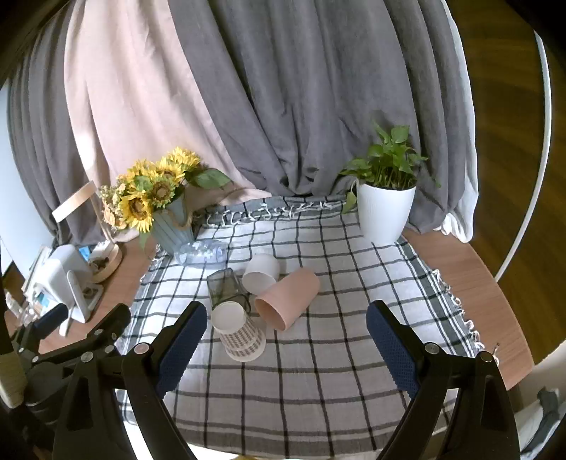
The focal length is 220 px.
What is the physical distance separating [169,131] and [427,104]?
0.651 m

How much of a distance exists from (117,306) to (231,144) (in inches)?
22.64

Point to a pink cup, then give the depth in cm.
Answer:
[288,299], 33.6 cm

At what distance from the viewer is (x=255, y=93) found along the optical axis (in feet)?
1.418

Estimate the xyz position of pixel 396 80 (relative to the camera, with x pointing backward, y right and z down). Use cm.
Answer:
(-33.3, 24.4, -35.7)

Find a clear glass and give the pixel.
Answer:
(202, 251)

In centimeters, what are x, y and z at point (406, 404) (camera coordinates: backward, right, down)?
(-21.5, 17.7, 23.6)

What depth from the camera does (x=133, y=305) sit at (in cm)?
43.0

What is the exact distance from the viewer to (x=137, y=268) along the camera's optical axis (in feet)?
1.801

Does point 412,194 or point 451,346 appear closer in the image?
point 451,346

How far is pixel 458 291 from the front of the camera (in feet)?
1.145

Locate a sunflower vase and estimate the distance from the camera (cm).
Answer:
[173,226], 50.4 cm

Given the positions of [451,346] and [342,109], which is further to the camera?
[342,109]

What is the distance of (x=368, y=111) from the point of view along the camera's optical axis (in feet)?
1.400

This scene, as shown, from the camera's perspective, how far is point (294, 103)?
467mm

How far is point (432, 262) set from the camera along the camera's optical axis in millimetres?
427

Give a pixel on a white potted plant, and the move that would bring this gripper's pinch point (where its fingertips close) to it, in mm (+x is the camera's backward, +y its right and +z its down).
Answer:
(384, 212), offset (-301, 211, -101)

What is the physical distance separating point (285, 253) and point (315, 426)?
37.6 centimetres

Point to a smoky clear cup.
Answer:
[225, 287]

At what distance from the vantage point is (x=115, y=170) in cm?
50.7

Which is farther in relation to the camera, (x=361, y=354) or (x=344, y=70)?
(x=344, y=70)

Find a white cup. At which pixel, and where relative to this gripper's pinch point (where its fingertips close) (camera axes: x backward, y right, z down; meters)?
(260, 272), offset (-0.259, -0.046, 0.018)

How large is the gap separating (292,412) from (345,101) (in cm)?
66.8
